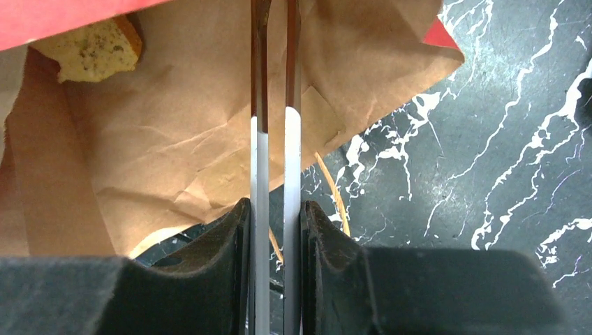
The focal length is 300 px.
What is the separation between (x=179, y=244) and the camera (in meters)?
0.373

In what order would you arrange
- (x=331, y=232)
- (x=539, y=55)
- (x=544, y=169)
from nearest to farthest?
1. (x=331, y=232)
2. (x=539, y=55)
3. (x=544, y=169)

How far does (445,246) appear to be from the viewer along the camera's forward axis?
0.281m

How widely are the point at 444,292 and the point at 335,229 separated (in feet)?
0.233

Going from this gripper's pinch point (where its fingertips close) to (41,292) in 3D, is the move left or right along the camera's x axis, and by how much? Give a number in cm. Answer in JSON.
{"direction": "left", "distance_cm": 1.8}

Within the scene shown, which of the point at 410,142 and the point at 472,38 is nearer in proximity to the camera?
the point at 472,38

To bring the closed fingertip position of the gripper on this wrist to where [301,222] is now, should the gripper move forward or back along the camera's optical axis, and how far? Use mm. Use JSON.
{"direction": "back", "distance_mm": 24}

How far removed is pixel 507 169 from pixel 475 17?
123 millimetres

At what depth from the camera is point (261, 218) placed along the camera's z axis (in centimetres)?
12.6

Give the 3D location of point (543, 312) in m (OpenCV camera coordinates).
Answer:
(0.026, 0.015, 0.031)

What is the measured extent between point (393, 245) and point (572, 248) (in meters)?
0.144

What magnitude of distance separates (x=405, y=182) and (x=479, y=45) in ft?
0.398

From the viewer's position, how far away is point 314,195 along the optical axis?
30.1cm

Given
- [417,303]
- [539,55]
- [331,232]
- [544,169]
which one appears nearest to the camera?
[417,303]

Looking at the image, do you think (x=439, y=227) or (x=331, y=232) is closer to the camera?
(x=331, y=232)

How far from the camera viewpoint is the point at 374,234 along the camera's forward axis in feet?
0.973

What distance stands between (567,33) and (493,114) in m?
0.067

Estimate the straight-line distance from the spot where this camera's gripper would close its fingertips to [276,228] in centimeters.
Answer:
17.2

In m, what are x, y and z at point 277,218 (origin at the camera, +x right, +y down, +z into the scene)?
(-0.019, 0.049, 0.311)

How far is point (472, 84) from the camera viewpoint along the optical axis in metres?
0.235

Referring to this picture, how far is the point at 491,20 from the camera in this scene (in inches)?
8.61

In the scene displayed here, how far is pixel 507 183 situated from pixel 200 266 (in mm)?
268

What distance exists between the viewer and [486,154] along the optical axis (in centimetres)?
24.7

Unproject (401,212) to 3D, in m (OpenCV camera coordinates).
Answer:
(0.098, 0.039, 0.282)

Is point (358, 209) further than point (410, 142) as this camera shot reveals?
Yes

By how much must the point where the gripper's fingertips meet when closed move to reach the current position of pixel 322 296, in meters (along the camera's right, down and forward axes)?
(0.014, 0.010, -0.085)

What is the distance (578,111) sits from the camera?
0.222 meters
